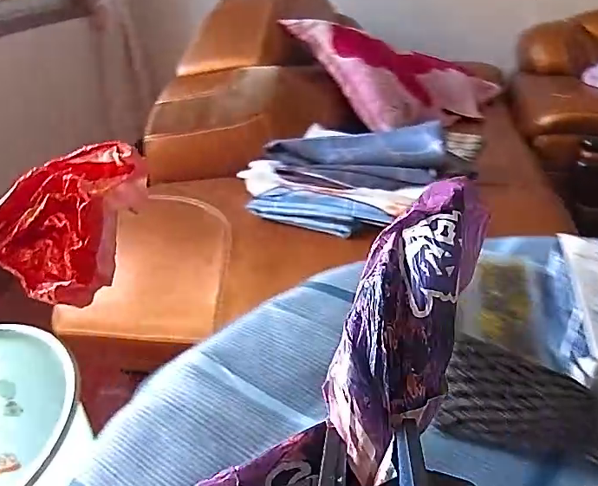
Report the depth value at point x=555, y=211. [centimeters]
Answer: 96.2 cm
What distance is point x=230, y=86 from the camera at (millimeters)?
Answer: 1286 mm
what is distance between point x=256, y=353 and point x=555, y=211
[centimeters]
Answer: 85.2 cm
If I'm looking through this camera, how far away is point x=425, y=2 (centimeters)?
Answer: 232.4 cm
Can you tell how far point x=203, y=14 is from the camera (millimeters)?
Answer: 2553 mm
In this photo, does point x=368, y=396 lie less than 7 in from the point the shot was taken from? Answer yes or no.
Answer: yes
